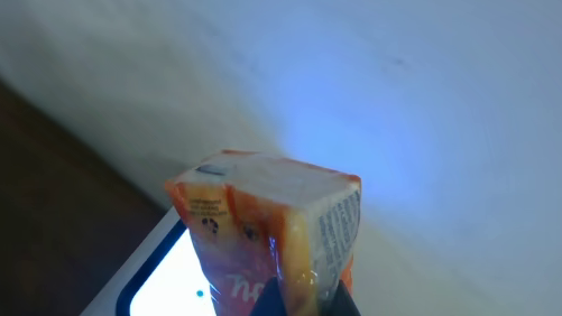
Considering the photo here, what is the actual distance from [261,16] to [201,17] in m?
0.039

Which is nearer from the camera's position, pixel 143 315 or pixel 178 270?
pixel 143 315

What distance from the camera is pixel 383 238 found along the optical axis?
0.805 feet

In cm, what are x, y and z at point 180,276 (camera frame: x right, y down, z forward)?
(-5.3, 6.2, 19.3)

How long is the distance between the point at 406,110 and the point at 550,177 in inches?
3.39

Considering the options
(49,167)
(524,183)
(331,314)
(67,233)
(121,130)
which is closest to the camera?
(331,314)

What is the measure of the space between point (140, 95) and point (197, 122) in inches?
1.82

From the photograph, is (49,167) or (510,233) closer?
(510,233)

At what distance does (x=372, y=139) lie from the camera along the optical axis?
0.216 metres

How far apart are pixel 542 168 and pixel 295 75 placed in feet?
0.481

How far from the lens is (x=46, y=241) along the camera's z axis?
0.234m

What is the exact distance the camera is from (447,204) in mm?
217

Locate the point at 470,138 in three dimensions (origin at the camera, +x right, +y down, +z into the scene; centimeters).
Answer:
(10.5, -1.1, 19.4)

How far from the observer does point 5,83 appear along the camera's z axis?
29.2 centimetres

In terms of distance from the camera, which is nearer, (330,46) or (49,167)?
(330,46)

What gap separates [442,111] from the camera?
0.634 feet

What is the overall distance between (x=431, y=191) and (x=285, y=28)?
129 millimetres

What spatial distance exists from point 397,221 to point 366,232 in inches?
0.95

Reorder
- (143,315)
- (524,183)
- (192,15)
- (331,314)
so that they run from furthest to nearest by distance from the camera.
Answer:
1. (192,15)
2. (524,183)
3. (143,315)
4. (331,314)

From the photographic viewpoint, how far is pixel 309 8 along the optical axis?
0.195 meters

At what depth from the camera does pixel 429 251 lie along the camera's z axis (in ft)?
0.776

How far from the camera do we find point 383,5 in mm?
181

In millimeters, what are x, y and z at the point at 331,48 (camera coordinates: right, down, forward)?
(28, -60, 200)
